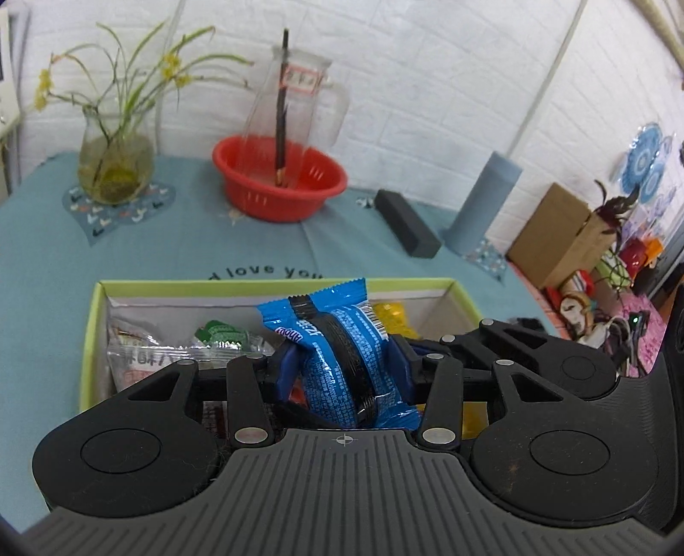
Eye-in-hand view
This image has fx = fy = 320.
Give the depth of the spot at (568, 205) relative to the camera. Measure in mm. Reply in plain English.
Answer: Along the camera's viewing axis, the spot at (568, 205) is 671 millimetres out.
700 millimetres — is the spot at (434, 32) closer than that to the camera? Answer yes or no.
Answer: yes
Given 700 millimetres, is the spot at (415, 27) nearer the camera than that? Answer yes or no.
Answer: yes
How far does the spot at (524, 244) sit from the spot at (568, 205)? Measure in mm. Reply in plain English.
Answer: The real-world distance between the spot at (568, 205) and the spot at (524, 244) is approximately 175 millimetres.
The spot at (107, 200) or the spot at (524, 244): which one is farther away from the camera? Reply in plain English.
Answer: Measured from the camera, the farther of the spot at (107, 200) and the spot at (524, 244) is the spot at (524, 244).
How far away from the viewer does the spot at (512, 310) sit? Measure in mm. Reply in plain English.
Answer: Relative to the camera, the spot at (512, 310) sits at a depth of 462 millimetres.
